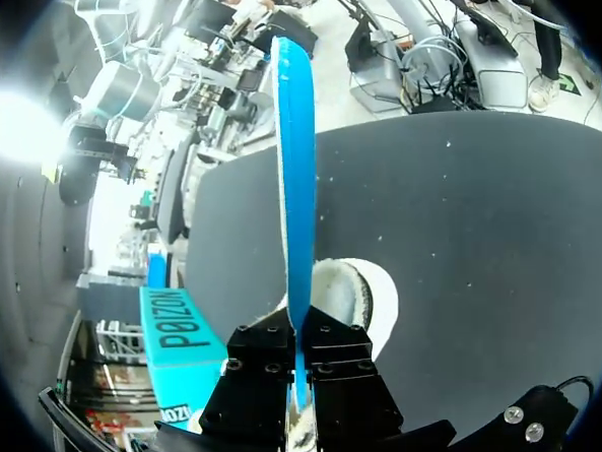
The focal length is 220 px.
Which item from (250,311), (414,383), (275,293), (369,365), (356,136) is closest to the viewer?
(369,365)

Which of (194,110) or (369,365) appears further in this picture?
(194,110)

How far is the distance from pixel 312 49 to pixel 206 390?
95.08 inches

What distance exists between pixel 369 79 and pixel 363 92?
0.078 meters

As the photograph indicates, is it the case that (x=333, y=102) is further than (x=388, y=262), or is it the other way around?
(x=333, y=102)

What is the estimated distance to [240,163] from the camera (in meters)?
0.422

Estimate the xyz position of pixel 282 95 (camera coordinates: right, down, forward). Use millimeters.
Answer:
(-6, -43, 62)

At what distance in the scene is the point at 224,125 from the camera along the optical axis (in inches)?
108.70

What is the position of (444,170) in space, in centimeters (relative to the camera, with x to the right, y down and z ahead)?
(11.5, -4.6, 14.1)

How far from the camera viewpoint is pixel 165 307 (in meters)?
0.445

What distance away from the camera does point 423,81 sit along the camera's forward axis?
62.4cm

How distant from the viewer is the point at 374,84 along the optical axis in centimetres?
72.0

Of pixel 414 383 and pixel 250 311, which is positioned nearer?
pixel 414 383

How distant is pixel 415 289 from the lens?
14.5cm

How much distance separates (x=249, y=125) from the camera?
2.054m

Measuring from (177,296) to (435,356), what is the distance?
25.37 inches

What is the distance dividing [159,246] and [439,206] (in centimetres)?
177.1

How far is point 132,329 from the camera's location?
2696 millimetres

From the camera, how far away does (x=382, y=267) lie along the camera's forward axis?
170 millimetres

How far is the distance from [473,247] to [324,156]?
7.28 inches

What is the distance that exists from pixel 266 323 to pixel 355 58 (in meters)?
0.989

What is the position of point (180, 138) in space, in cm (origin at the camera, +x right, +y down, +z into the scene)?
(-224.3, -164.8, 331.8)

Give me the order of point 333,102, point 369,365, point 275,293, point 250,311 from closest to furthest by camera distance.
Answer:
point 369,365 → point 275,293 → point 250,311 → point 333,102
